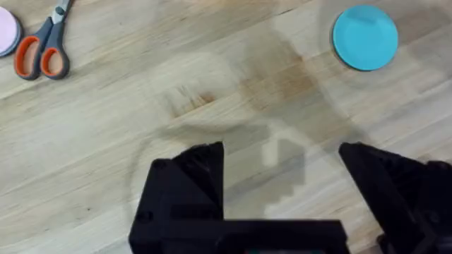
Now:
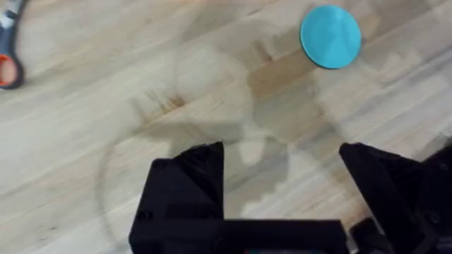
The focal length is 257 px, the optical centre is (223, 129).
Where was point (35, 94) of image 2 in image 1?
[78, 85]
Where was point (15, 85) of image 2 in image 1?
[62, 76]
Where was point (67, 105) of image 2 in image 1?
[105, 96]
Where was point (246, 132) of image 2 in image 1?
[271, 132]
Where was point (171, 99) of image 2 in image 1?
[201, 95]
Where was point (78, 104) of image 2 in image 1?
[115, 96]
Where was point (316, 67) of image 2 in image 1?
[347, 68]
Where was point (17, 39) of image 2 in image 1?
[65, 34]
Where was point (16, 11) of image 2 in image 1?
[65, 8]
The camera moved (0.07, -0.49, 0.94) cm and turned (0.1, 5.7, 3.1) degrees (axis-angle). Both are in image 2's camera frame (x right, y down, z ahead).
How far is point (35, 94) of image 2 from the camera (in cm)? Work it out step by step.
Match in image 1: (78, 85)
Lens distortion: small
Without the rotation = (78, 85) rotated by (-0.1, -5.7, -3.1) degrees = (40, 92)
Disparity in x = 40 - 35 = 5 px, too small to triangulate
Depth by eye ~ 37.7 cm
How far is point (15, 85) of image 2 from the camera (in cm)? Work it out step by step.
Match in image 1: (62, 76)
Lens distortion: small
Without the rotation = (62, 76) rotated by (-0.1, -5.7, -3.1) degrees = (21, 83)
Disparity in x = 21 - 15 = 6 px, too small to triangulate
Depth by eye ~ 37.0 cm
